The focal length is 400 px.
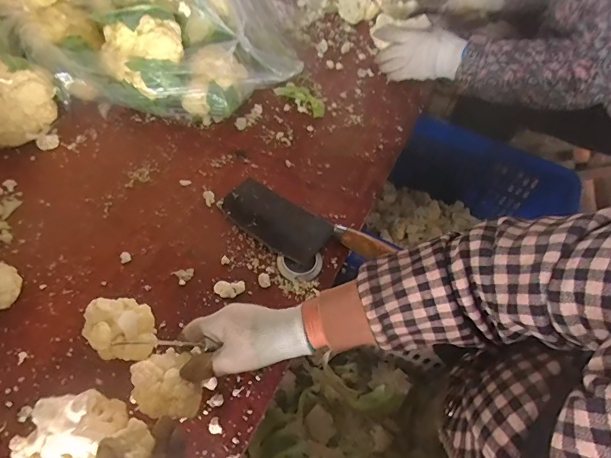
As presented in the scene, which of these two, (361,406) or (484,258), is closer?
(484,258)

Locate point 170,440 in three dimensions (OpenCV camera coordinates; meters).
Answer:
(-0.137, 0.214, 0.406)

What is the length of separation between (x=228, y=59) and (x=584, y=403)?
658 mm

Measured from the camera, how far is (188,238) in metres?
0.585

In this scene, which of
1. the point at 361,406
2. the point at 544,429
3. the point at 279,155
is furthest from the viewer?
the point at 279,155

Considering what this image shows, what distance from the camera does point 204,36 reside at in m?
0.730

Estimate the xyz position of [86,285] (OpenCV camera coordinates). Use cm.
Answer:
(-29.0, 7.4, 53.2)

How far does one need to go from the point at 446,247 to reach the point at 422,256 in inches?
0.91

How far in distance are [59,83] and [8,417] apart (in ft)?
1.556

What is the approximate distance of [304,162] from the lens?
0.691m

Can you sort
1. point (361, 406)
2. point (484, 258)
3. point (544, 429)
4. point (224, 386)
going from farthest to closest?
point (361, 406) → point (224, 386) → point (484, 258) → point (544, 429)

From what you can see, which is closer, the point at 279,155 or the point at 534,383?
the point at 534,383

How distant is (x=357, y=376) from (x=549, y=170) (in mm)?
589

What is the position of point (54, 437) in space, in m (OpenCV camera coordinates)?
(-0.222, 0.184, 0.354)

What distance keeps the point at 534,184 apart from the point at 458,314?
2.194 feet

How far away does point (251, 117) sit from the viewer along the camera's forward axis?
0.739 meters

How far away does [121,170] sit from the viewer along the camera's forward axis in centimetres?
64.6

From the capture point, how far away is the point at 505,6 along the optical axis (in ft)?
3.167

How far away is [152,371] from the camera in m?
0.412

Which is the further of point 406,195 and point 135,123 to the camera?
point 406,195

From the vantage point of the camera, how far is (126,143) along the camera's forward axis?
2.232 ft

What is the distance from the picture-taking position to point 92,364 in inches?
18.82

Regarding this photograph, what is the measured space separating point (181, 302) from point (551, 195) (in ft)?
2.701
